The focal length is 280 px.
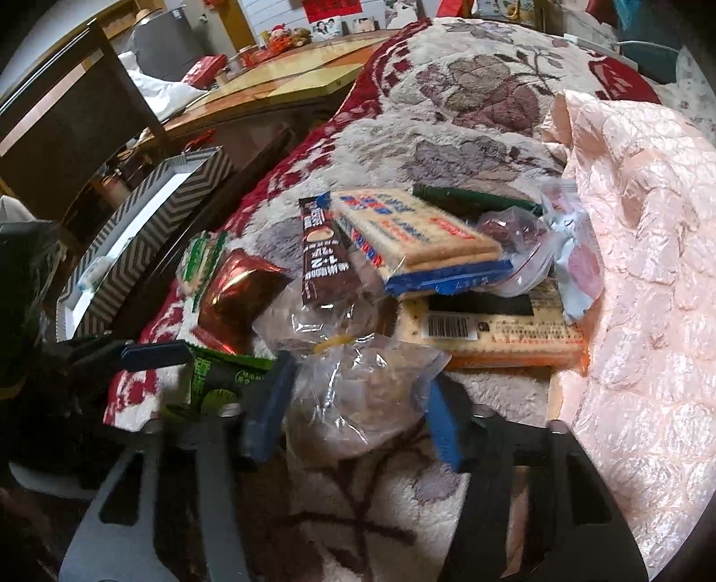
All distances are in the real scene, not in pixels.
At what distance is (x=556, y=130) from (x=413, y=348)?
0.30 m

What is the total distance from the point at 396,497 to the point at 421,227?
135 mm

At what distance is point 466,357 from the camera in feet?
0.39

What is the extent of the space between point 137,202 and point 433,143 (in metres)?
0.47

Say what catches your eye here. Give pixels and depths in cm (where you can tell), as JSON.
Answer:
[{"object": "orange box", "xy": [492, 336], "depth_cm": 11.8}, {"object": "crackers", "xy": [416, 233], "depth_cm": 11.8}, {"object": "clear bag", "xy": [358, 394]}, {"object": "striped box", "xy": [148, 224], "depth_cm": 22.8}]

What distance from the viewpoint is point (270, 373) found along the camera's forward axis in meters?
0.10

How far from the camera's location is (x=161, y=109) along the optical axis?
891 mm

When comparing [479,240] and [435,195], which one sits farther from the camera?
[435,195]

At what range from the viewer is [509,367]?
0.13 metres

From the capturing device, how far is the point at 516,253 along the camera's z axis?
126mm

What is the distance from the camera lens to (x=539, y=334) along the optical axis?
0.11m

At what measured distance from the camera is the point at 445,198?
0.509 ft

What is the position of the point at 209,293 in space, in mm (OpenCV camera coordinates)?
(-96, 0, 163)

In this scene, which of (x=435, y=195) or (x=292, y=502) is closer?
(x=292, y=502)

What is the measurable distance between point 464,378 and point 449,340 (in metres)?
0.03

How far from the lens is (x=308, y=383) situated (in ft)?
0.35

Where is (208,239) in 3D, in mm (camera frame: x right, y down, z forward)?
(-115, -42, 192)
